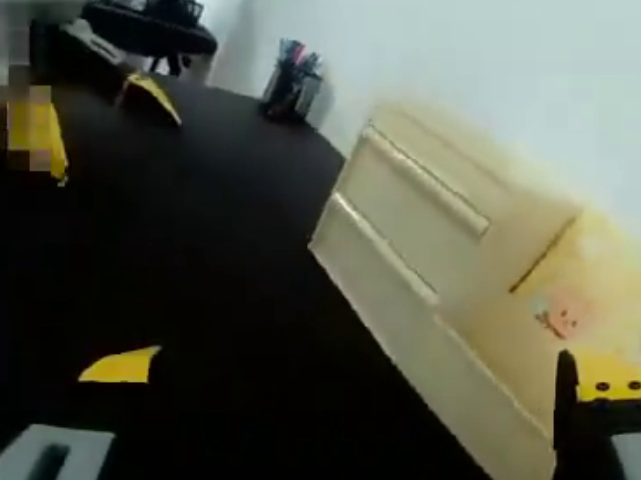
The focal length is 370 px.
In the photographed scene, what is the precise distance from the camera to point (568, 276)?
0.246m

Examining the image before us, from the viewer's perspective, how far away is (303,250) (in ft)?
1.067

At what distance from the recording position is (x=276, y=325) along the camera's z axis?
0.238 meters

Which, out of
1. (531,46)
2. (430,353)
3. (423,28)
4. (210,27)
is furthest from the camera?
(210,27)

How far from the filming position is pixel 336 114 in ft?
2.057

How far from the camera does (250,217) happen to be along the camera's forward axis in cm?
33.2

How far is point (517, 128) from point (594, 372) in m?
0.360

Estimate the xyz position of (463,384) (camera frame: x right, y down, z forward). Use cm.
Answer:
(8.2, 9.0, 19.9)

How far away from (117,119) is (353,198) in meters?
0.291

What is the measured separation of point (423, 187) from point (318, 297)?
0.376ft

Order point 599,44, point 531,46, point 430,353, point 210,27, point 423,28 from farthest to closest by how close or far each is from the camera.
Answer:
1. point 210,27
2. point 423,28
3. point 531,46
4. point 599,44
5. point 430,353

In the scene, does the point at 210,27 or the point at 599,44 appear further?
the point at 210,27

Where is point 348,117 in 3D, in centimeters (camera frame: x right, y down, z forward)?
(4.5, -20.6, 60.1)

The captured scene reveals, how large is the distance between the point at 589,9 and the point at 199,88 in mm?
612

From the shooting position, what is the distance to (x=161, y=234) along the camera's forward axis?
259 mm

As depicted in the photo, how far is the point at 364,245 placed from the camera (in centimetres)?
27.2

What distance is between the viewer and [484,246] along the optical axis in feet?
0.639

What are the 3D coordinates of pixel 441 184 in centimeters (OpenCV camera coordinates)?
(7.3, -3.3, 21.4)

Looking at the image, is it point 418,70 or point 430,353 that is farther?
point 418,70

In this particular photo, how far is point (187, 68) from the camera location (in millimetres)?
1295

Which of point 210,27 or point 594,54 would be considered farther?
point 210,27

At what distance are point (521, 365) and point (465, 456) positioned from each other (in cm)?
7.8

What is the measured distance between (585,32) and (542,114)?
0.373 feet
